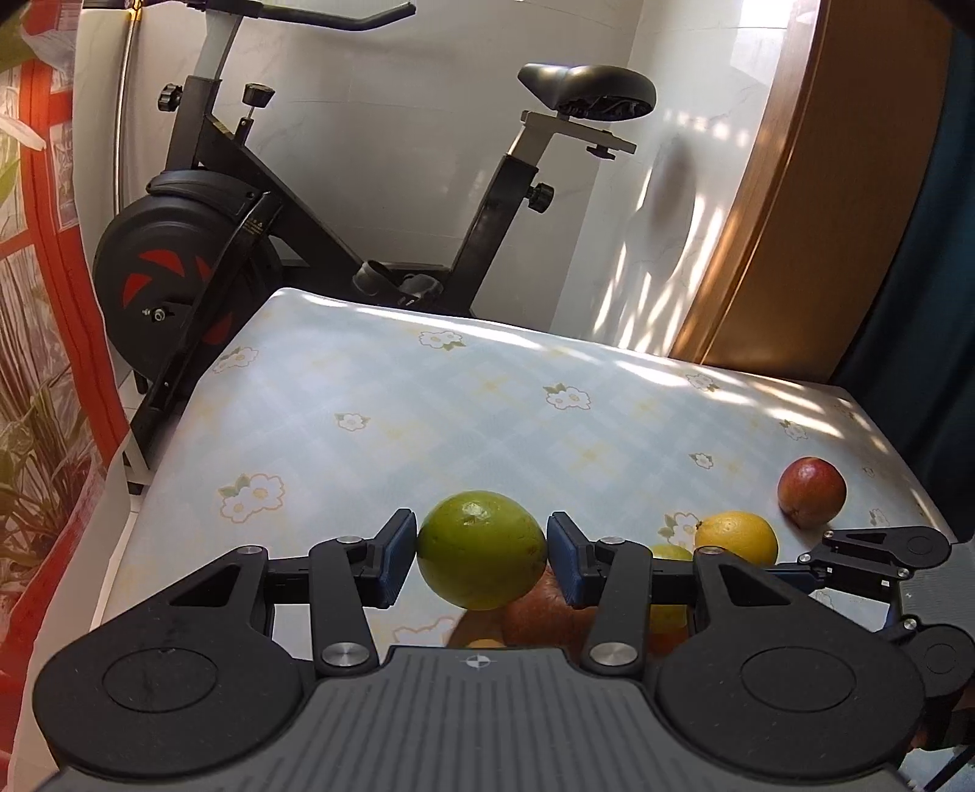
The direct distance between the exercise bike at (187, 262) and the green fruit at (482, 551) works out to 84.0 cm.
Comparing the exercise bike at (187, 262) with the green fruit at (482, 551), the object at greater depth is the exercise bike.
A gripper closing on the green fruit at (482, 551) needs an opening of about 4.2 cm.
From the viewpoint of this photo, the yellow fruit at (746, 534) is 24.9 cm away.
